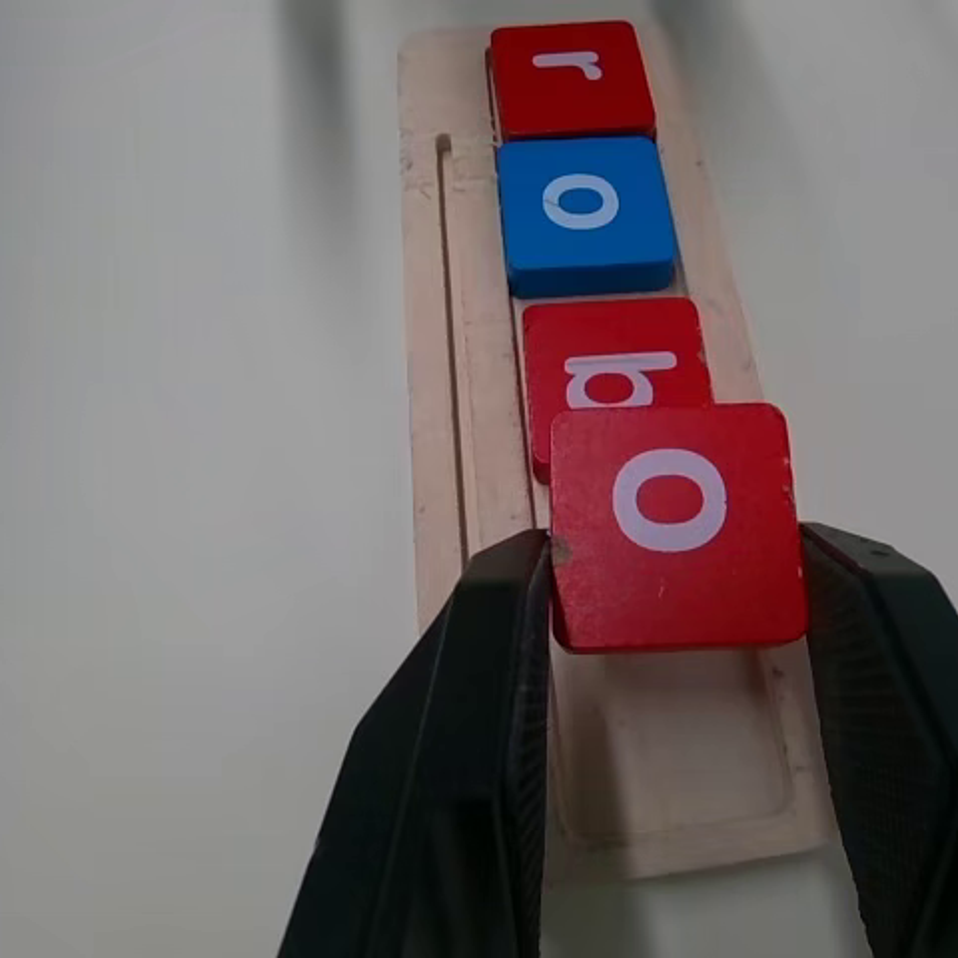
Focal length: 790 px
the blue block @ <589, 230> est. width: 29 millimetres
grip width for the red block @ <673, 503>: 29 millimetres
Euclidean the pale wooden tray @ <687, 759>–the blue block @ <589, 230>: 85 millimetres
depth of the pale wooden tray: 108 millimetres
depth reading for the blue block @ <589, 230>: 132 millimetres
